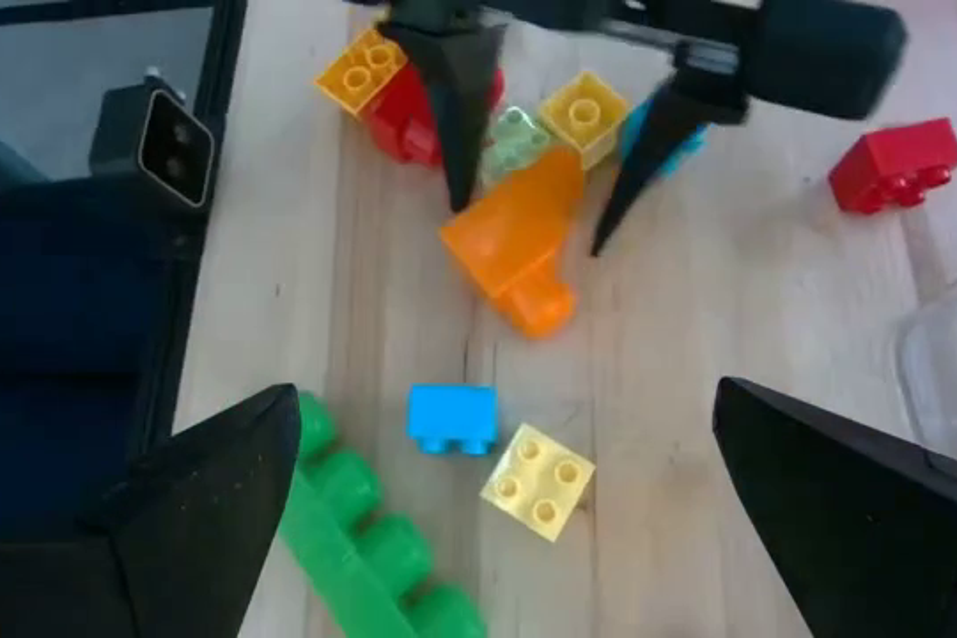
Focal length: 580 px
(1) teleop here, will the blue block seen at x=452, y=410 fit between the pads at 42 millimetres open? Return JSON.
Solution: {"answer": true}
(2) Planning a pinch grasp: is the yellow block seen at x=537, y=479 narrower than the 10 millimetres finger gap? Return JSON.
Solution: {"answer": false}
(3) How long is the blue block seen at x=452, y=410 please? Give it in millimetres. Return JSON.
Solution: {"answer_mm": 33}
